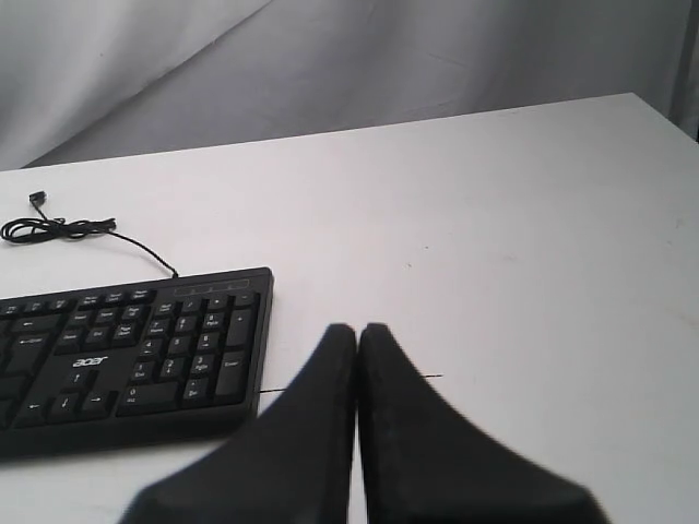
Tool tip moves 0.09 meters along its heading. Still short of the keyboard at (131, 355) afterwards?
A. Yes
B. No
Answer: A.
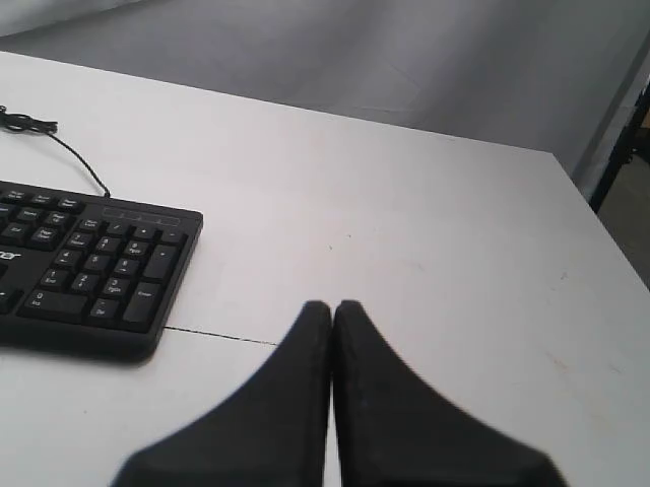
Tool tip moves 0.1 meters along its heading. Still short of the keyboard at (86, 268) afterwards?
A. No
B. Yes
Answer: B.
